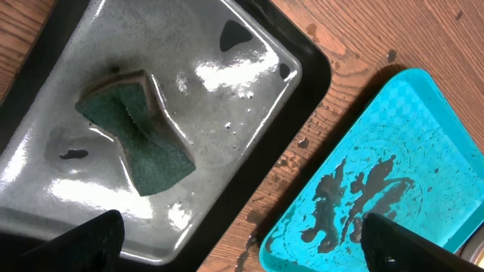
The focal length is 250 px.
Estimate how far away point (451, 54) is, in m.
0.298
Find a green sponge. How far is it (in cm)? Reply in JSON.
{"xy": [113, 106], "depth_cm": 16.8}
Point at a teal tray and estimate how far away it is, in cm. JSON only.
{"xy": [401, 170], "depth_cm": 34.0}
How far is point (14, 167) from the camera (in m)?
0.184
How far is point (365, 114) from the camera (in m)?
0.282
